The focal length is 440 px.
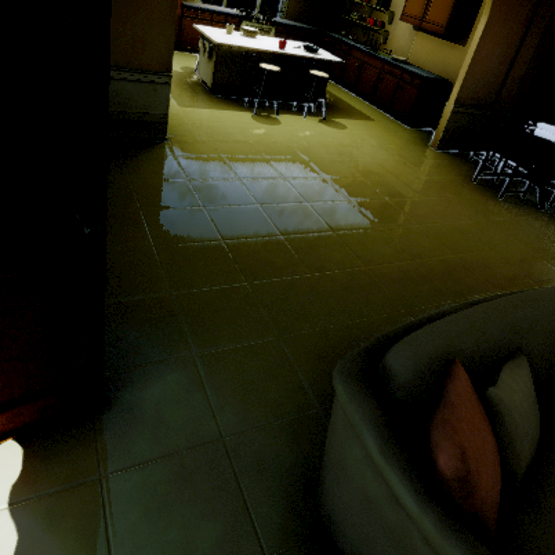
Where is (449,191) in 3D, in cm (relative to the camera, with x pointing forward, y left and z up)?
(510, -207, 105)

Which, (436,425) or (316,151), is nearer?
(436,425)

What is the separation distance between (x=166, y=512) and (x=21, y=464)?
593 mm

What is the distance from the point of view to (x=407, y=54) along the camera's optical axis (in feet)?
24.8

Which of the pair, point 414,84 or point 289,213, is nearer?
point 289,213

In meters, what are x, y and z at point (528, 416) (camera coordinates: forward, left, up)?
(1.59, -0.88, -0.48)

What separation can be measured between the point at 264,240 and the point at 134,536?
211 cm

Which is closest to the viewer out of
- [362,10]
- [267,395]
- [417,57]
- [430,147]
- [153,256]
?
[267,395]

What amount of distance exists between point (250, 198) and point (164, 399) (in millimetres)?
2188

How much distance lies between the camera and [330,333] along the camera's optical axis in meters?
2.78

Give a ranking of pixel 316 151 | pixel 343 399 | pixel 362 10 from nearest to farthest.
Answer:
pixel 343 399 < pixel 316 151 < pixel 362 10

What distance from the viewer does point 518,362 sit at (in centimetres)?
167

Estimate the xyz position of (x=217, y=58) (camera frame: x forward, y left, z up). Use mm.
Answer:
(5847, 835, 3069)

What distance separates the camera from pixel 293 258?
3.33 meters

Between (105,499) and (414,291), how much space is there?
2.34m

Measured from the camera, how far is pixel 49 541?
5.61ft

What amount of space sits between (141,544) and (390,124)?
21.9ft

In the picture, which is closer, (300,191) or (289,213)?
(289,213)

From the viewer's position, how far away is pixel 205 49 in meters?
5.94

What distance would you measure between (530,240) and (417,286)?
194 cm

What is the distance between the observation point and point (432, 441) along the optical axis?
1.33 m

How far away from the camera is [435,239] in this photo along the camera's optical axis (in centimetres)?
404

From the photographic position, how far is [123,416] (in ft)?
6.93
